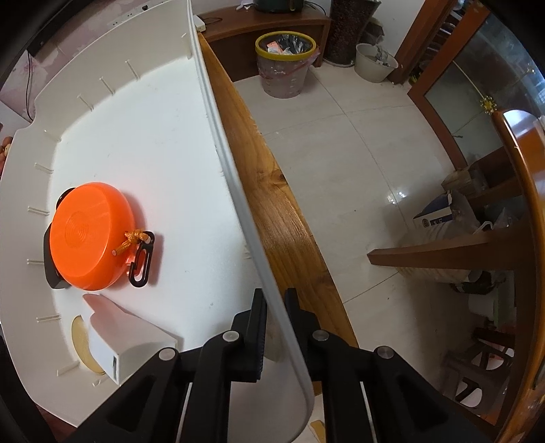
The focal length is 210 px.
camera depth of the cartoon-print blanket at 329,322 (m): Cartoon-print blanket not visible
closer to camera (pixel 126,126 vs pixel 262,113): pixel 126,126
pixel of the white box: 126,341
viewer distance to the bin at 286,61 (m): 0.619
